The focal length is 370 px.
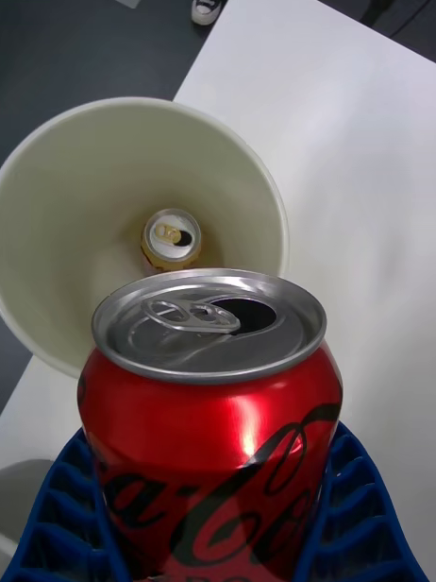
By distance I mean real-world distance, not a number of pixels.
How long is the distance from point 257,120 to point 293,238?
0.628 ft

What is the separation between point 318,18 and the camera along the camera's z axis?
2.045 ft

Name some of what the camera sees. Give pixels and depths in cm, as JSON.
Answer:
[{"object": "pale gold-topped can", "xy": [171, 237], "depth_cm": 37.0}, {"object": "green bin", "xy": [57, 305], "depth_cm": 31.7}]

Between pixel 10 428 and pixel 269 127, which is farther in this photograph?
pixel 269 127

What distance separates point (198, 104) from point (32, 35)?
4.152 feet

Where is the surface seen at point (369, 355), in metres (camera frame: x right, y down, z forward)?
(0.210, 0.090, 0.513)

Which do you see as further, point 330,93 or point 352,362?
point 330,93

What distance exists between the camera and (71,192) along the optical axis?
0.33 meters

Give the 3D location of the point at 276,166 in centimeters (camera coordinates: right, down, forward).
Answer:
(8.7, -18.3, 55.1)

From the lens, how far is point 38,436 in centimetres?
42.9

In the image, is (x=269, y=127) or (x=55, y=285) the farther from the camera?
(x=269, y=127)

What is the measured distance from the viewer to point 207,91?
1.835 feet

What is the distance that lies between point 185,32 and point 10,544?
5.798 feet

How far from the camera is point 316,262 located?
52.9 centimetres

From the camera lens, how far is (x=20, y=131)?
4.242 feet

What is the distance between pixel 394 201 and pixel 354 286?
15.6 centimetres

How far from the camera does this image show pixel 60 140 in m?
0.28

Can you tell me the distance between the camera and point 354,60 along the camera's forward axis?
61.6 cm
